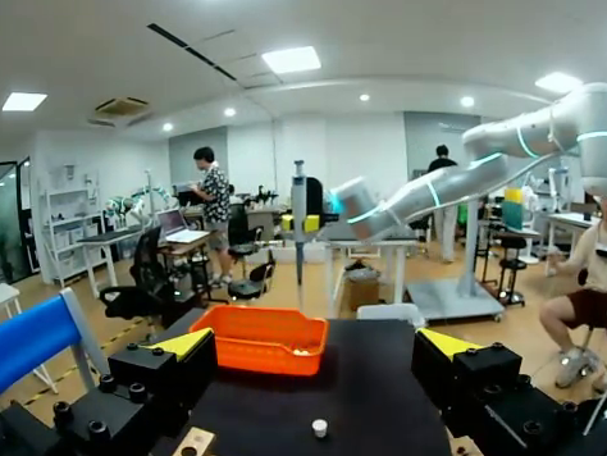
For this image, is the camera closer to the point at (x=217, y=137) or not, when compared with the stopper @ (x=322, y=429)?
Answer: No.
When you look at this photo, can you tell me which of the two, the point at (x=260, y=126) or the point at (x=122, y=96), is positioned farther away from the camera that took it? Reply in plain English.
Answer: Looks like the point at (x=260, y=126).
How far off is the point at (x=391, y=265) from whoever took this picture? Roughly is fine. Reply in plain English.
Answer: The camera is 3.0 m from the point at (x=391, y=265).
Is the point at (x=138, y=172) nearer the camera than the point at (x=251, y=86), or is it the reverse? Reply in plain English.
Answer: Pretty sure it's the point at (x=251, y=86).
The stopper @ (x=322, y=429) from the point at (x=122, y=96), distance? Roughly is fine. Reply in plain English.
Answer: Best guess: 4.1 m.
